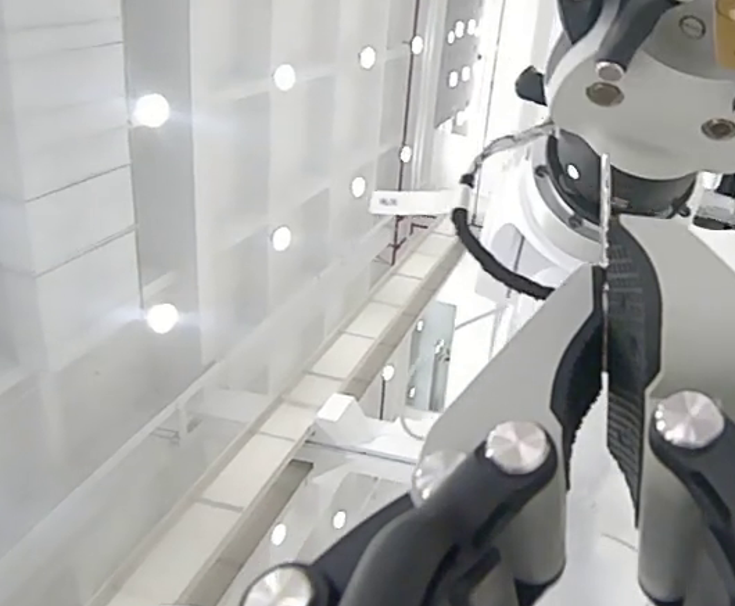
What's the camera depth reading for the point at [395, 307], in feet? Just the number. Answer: 19.2
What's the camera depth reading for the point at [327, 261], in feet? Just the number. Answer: 18.7
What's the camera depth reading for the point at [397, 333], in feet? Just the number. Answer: 18.8
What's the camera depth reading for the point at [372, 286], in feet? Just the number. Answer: 19.6
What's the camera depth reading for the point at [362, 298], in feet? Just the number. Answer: 19.4
